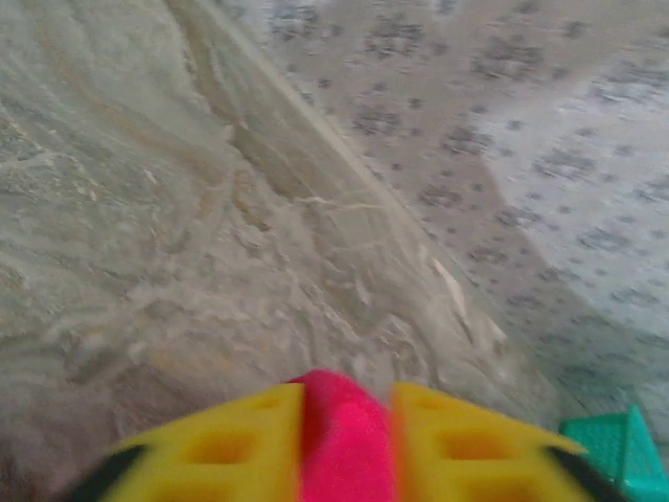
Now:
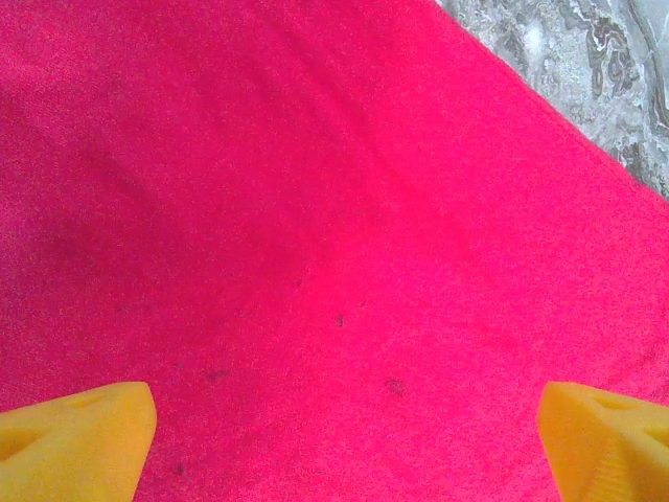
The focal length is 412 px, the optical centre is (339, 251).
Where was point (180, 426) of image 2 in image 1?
out of view
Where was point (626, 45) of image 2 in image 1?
[413, 351]
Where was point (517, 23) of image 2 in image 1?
[351, 357]
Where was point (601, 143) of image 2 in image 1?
hidden
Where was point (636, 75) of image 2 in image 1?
[420, 367]
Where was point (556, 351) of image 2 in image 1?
out of view
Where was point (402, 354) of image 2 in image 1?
out of view
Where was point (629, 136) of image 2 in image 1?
hidden
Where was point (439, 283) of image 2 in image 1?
out of view
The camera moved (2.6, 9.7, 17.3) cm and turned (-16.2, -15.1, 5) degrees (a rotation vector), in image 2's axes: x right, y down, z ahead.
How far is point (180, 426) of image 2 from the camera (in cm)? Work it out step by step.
In image 1: out of view, so can't triangulate
Depth by eye ≈ 13.7 cm
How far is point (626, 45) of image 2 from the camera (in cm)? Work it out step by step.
In image 1: (413, 351)
Lens distortion: small
With the camera's turn undone = (413, 351) rotated by (16.2, 15.1, -5) degrees = (534, 223)
Shift in y = 223 - 45 = 178 px
Pixels from centre = 223 - 251 = -28 px
Depth = (focal length * move down - pixels from centre * move ahead) / shift = (412 * 9.7 - (-28) * 17.3) / 178 = (3996.4 - (-484.4)) / 178 = 4480.8 / 178 = 25.2 cm
